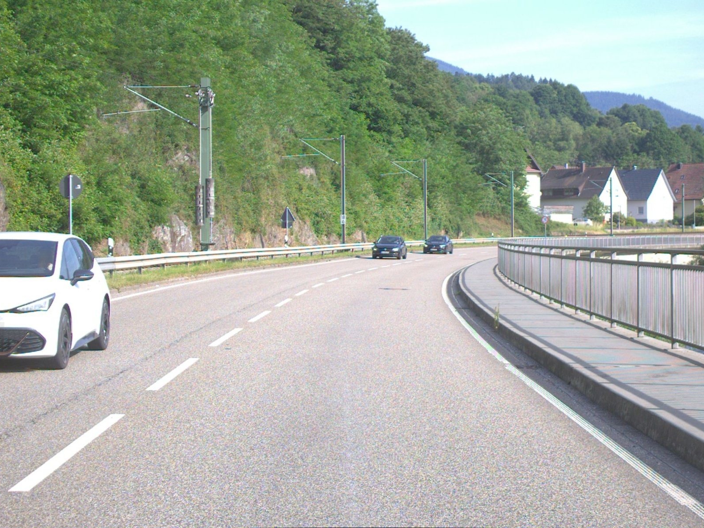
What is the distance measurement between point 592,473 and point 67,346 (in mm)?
8905

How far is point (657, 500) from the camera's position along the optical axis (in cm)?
882

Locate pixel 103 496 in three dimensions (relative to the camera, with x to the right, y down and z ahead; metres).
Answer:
(-1.45, 1.34, 8.79)

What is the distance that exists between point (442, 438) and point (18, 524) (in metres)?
4.43

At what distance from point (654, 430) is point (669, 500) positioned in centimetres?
315

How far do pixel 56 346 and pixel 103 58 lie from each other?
5622cm

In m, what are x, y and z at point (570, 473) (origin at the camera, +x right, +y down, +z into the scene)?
(1.45, 1.38, 9.98)

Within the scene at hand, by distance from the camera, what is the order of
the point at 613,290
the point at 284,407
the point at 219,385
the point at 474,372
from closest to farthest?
the point at 284,407 < the point at 219,385 < the point at 474,372 < the point at 613,290

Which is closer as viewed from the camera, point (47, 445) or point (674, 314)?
point (47, 445)

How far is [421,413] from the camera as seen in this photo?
13.2 meters

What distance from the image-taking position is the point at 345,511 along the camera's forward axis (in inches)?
330

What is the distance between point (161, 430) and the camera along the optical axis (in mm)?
11751

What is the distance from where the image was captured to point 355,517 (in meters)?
8.19

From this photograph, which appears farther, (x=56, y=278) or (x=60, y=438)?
(x=56, y=278)

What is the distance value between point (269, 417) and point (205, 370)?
4229 mm

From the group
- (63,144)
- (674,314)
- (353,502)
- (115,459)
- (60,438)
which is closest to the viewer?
(353,502)

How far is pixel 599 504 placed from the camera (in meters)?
8.65

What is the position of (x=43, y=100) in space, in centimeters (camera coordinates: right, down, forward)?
(-1392, -735, 6814)

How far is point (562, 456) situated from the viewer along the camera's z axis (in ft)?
35.3

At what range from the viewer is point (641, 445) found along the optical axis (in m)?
11.3

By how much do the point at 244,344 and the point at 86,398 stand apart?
6865 millimetres

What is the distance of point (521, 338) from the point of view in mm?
22912

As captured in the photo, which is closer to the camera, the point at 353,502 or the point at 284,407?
the point at 353,502
